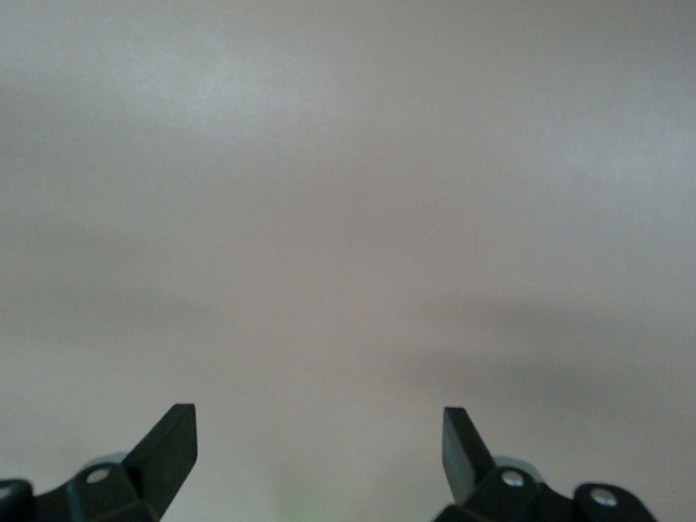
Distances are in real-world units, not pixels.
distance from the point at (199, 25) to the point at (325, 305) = 36 cm
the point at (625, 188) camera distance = 48 cm
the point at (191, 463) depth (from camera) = 15 cm
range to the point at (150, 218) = 52 cm
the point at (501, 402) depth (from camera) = 53 cm
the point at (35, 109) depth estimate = 50 cm
